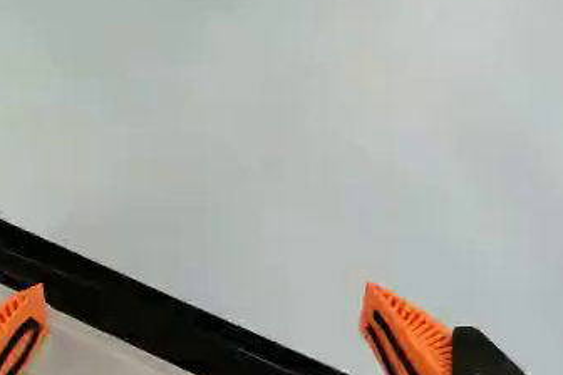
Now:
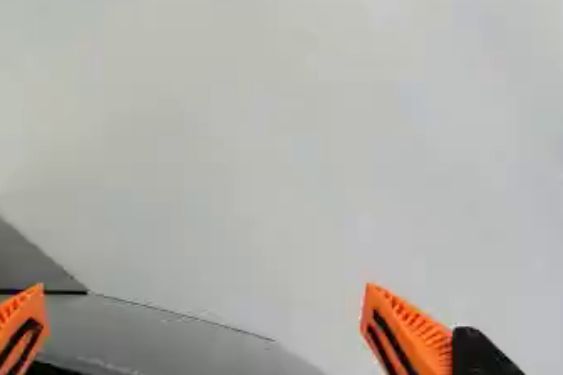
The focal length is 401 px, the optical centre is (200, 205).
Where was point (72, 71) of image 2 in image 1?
[132, 144]
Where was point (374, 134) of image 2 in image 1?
[396, 243]
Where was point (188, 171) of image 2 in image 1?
[221, 247]
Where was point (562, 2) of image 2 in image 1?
out of view
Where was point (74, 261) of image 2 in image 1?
hidden
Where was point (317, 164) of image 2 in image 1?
[342, 261]
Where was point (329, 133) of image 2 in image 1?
[354, 235]
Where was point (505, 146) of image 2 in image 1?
[517, 274]
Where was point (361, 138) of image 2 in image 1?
[383, 244]
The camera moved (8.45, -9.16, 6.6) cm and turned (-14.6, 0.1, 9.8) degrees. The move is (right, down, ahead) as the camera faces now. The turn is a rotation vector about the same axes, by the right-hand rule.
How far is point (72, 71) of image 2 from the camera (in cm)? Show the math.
Match in image 1: (132, 144)
Lens distortion: small
Corrected for the turn = (132, 144) rotated by (14.6, -0.1, -9.8) degrees = (107, 47)
Disparity in x = 107 − 72 = 35 px
Pixels from centre = 107 − 200 = -93 px
Depth = (focal length × move right − pixels from centre × move ahead) ÷ disparity = (401 × 8.45 − (-93) × 6.6) ÷ 35 = (3388.45 − (-613.8)) ÷ 35 = 4002.25 ÷ 35 = 114.3 cm
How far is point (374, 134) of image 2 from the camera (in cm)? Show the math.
Match in image 1: (396, 243)
Lens distortion: small
Corrected for the turn = (396, 243) rotated by (14.6, -0.1, -9.8) degrees = (394, 106)
Disparity in y = 106 − 134 = -28 px
Pixels from centre = 106 − 205 = -99 px
Depth = (focal length × move down − pixels from centre × move ahead) ÷ disparity = (401 × (-9.16) − (-99) × 6.6) ÷ (-28) = (-3673.16 − (-653.4)) ÷ (-28) = -3019.76 ÷ (-28) = 107.8 cm
